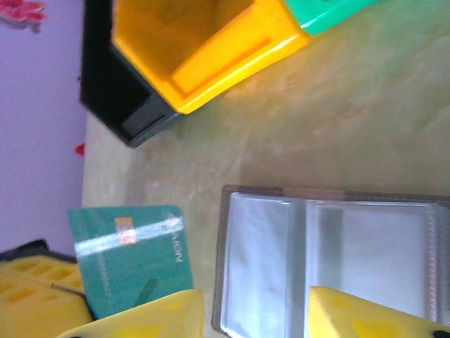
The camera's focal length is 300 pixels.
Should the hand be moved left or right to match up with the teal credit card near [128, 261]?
Left.

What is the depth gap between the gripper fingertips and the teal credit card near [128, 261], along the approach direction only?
2.5 cm.

